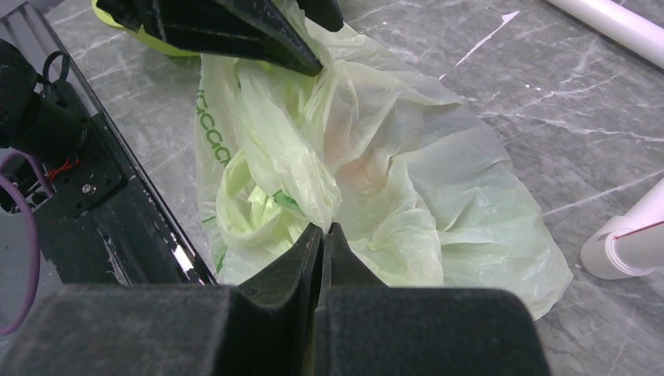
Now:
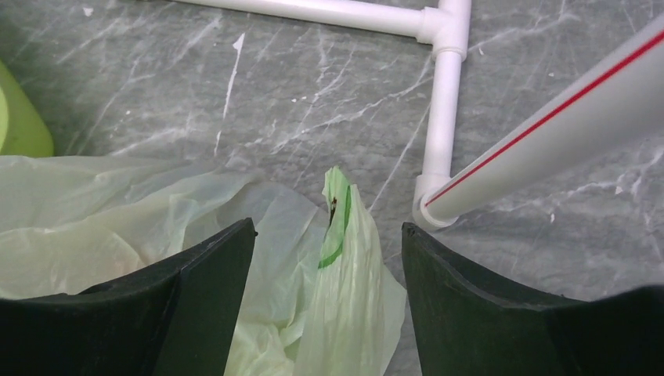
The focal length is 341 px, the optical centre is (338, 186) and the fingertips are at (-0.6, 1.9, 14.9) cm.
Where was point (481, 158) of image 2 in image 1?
out of view
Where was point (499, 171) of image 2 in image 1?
out of view
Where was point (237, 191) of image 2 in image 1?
[449, 103]
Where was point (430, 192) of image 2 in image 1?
[625, 229]
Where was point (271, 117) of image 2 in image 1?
[496, 87]
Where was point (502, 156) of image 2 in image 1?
out of view
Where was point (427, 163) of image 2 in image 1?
[637, 210]
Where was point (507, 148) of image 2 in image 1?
out of view
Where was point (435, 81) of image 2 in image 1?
out of view
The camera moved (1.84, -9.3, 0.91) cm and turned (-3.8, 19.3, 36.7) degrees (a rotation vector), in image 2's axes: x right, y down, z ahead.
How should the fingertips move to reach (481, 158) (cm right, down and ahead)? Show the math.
Same point in image 1: out of view, so can't triangulate
Estimated depth ≈ 16.8 cm
Right of the camera = (x - centre x) * depth / focal length = (481 - 338) * 16.8 / 341 = 7.0 cm
Down from the camera = (y - centre y) * depth / focal length = (158 - 186) * 16.8 / 341 = -1.4 cm
Offset = (right, down, depth) - fingertips = (7.0, -1.4, 16.8) - (-0.6, 1.9, 14.9) = (7.6, -3.3, 1.9) cm
Between the fingers? no
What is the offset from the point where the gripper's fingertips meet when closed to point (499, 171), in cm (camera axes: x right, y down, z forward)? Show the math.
Same point in image 1: out of view, so can't triangulate
Estimated depth ≈ 15.3 cm
Right of the camera = (x - centre x) * depth / focal length = (499 - 338) * 15.3 / 341 = 7.2 cm
Down from the camera = (y - centre y) * depth / focal length = (171 - 186) * 15.3 / 341 = -0.7 cm
Offset = (right, down, depth) - fingertips = (7.2, -0.7, 15.3) - (-0.6, 1.9, 14.9) = (7.8, -2.6, 0.4) cm
Between the fingers? no
